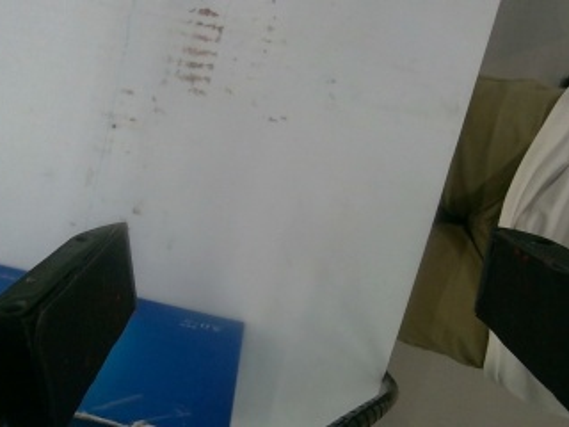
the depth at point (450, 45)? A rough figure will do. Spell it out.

thirty-four centimetres

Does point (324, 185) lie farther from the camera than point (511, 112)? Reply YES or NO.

NO

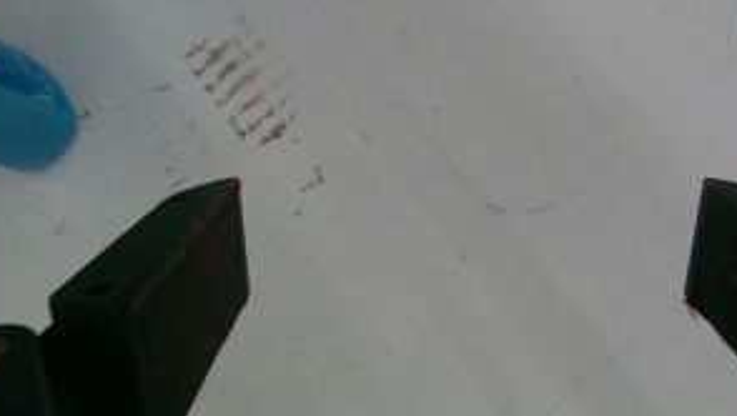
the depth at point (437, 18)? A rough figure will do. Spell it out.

thirty-one centimetres

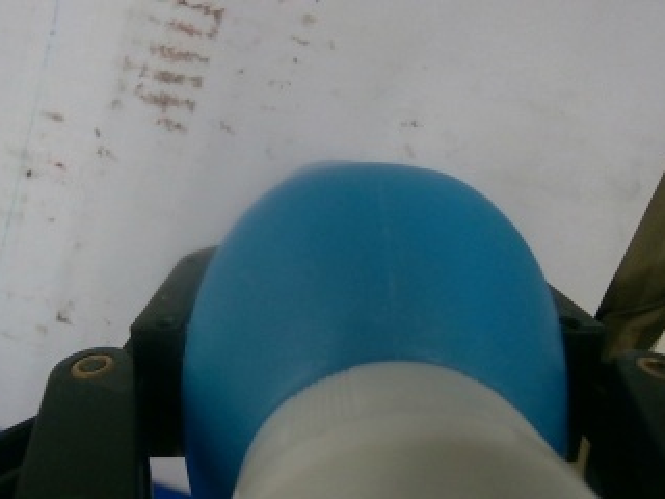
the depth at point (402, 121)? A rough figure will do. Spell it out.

twenty-two centimetres

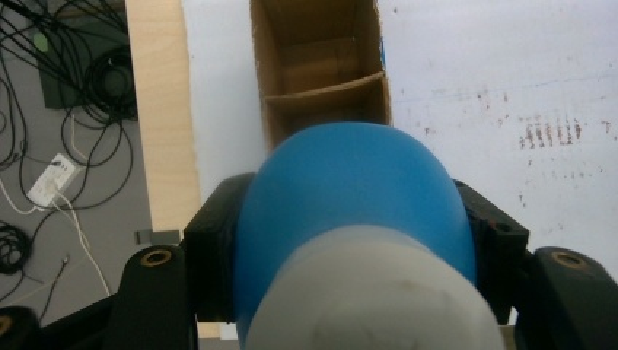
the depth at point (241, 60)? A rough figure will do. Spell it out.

forty-one centimetres

